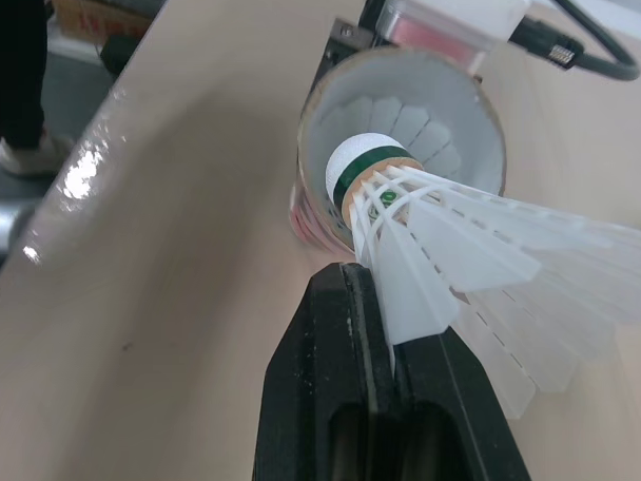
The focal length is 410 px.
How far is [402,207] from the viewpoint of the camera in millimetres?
89

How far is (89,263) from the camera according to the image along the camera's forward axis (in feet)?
0.726

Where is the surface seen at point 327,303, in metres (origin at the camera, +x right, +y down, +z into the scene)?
(0.001, 0.010, 0.068)

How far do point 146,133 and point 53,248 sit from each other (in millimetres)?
95

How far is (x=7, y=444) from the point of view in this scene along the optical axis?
174 millimetres

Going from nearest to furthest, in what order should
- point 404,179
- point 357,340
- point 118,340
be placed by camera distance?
1. point 357,340
2. point 404,179
3. point 118,340

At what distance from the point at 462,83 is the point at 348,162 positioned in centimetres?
6.1

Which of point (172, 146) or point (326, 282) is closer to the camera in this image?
point (326, 282)

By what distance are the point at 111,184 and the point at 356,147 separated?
18.9cm

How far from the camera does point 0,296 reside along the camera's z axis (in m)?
0.202

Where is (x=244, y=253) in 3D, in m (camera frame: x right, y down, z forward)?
(-0.045, 0.008, 0.246)

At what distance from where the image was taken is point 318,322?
65 millimetres

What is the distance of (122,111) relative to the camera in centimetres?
27.4

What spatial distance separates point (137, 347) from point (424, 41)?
0.189m

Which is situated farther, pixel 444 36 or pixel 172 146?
pixel 172 146

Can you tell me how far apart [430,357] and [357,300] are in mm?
15

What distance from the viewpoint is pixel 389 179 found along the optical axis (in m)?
0.101

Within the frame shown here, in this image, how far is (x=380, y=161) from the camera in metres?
0.107

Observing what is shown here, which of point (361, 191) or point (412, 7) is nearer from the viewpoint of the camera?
point (361, 191)

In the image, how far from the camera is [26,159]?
101.9 cm

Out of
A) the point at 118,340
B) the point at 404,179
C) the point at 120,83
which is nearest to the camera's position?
the point at 404,179

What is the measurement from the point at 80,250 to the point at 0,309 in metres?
0.044

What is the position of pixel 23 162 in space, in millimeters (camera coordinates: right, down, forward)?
(-734, -192, 1020)
